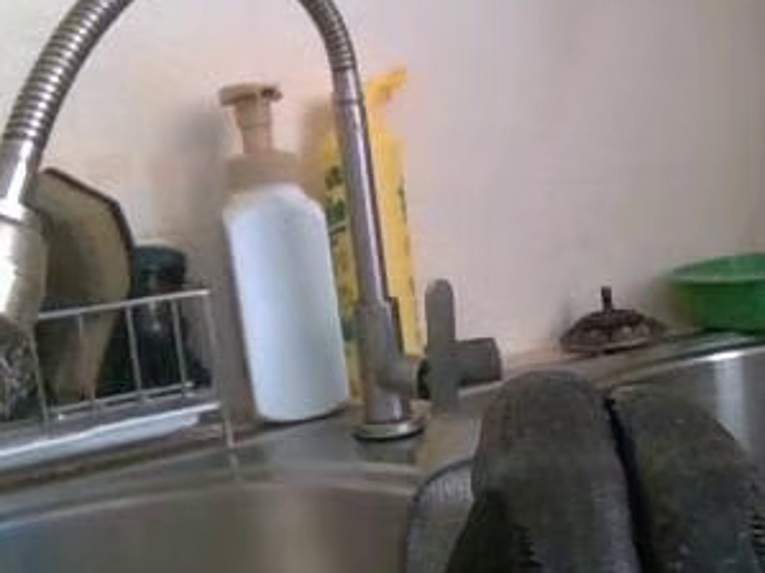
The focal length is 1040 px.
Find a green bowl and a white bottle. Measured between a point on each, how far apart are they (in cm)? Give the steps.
Green bowl: at (753, 292), depth ≈ 69.4 cm
White bottle: at (269, 221), depth ≈ 55.4 cm
Offset in the image plane ≈ 28.9 cm
Depth offset = 69.4 - 55.4 = 14.0 cm
Total distance = sqrt(offset in the image plane^2 + depth offset^2) = sqrt(28.9^2 + 14.0^2) = 32.1 cm
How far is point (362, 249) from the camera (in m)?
0.530
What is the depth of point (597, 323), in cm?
71.1
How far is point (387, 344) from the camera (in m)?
0.532
